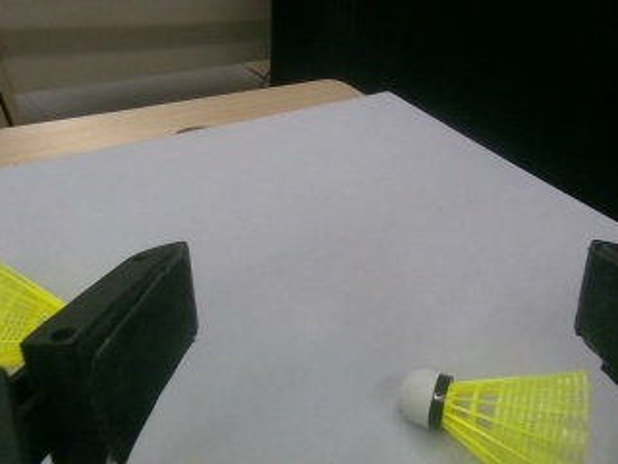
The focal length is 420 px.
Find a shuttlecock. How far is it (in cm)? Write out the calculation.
Location: (501, 410)
Edge pixels: (406, 416), (585, 418)
Apparent size = sqrt((585 - 406)^2 + (418 - 416)^2) = 179 px
Physical size: about 7.8 cm
Distance = focal length * physical size / apparent size = 420 * 7.8 / 179 = 18.3 cm
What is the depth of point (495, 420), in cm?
18.0
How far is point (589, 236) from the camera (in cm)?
35.7
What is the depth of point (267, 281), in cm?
26.8
